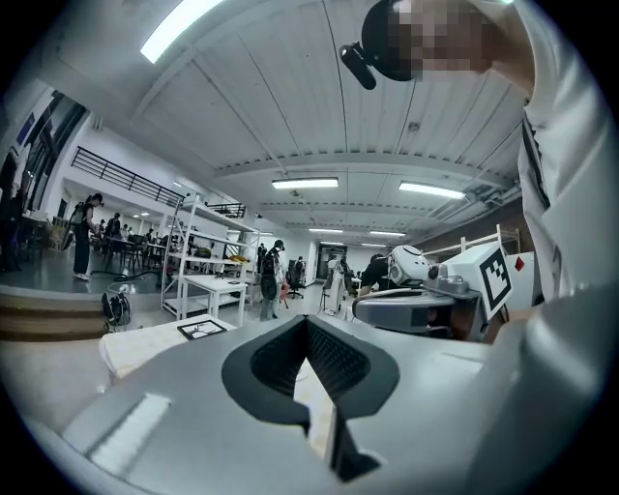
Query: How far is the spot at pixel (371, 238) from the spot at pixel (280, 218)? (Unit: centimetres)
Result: about 327 cm
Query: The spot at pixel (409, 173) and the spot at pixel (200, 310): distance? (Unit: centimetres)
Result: about 436 cm
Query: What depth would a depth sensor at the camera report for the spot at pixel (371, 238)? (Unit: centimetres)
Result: about 485 cm
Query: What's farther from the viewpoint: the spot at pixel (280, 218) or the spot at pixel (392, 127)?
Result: the spot at pixel (280, 218)
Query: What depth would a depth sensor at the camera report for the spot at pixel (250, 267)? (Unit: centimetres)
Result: about 368 cm
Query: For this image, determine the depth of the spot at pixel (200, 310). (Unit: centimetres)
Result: about 208 cm
